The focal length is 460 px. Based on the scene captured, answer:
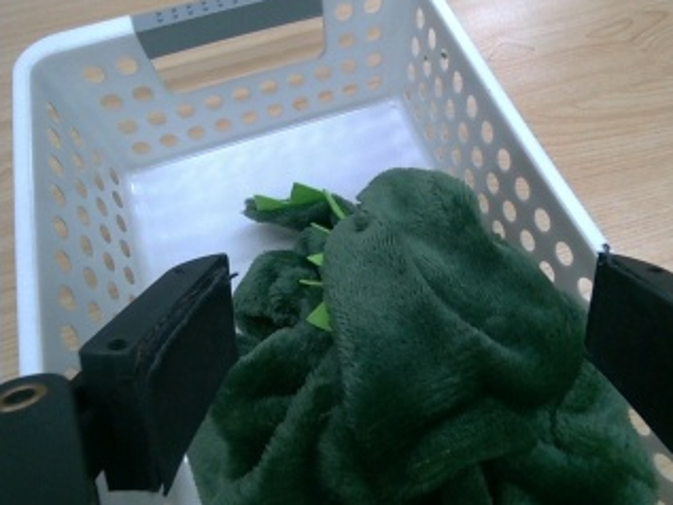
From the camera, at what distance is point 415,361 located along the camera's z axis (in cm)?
11.3

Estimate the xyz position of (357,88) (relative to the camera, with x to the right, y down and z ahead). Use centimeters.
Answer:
(1.2, -8.8, 24.7)

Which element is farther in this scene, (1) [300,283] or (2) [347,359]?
(1) [300,283]

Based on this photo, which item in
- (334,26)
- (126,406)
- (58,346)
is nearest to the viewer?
(126,406)

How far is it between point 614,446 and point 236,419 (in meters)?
0.109

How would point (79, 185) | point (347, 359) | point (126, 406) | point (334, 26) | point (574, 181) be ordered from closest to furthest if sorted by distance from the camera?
1. point (126, 406)
2. point (347, 359)
3. point (79, 185)
4. point (334, 26)
5. point (574, 181)

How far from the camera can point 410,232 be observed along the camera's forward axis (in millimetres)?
142

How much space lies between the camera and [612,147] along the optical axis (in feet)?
0.795

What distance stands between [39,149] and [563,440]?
0.649 feet

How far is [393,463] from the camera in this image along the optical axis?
111 millimetres

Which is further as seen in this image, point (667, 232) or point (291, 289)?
point (667, 232)

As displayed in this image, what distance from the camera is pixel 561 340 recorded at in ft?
0.423

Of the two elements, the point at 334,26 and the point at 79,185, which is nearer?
the point at 79,185

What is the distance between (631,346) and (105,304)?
0.171m

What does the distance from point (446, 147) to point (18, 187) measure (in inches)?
6.71

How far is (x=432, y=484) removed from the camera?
114 millimetres

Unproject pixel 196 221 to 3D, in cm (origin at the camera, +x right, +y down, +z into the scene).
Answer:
(-6.9, -1.5, 23.4)

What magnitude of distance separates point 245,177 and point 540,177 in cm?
14.9

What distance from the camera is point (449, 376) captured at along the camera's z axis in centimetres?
11.3

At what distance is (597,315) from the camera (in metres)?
0.090

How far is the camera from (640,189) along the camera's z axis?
23.0 centimetres

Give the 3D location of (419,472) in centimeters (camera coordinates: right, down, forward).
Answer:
(2.1, 5.4, 11.2)

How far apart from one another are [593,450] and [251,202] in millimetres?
158
